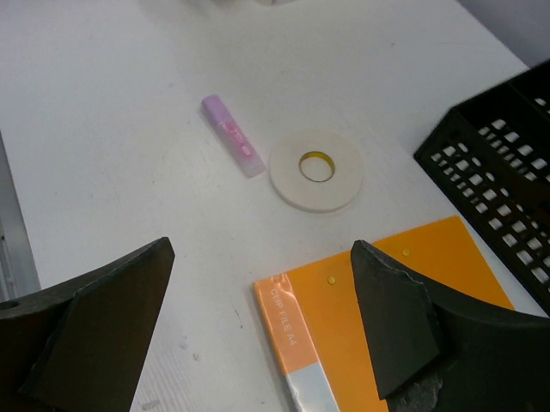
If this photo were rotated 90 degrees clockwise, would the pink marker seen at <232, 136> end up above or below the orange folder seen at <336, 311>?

Above.

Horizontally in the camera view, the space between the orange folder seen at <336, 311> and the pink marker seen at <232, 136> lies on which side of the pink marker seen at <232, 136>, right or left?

Right.

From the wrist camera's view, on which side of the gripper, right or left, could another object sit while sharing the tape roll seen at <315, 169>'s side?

Right.

